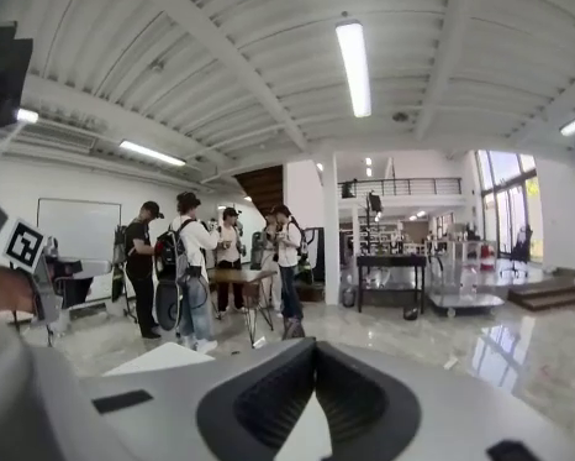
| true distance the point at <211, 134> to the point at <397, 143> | 3.1 metres |
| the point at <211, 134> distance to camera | 2.9 metres |
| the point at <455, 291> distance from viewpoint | 2.0 metres |
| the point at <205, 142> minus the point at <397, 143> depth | 0.5 metres |
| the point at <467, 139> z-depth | 2.2 metres |
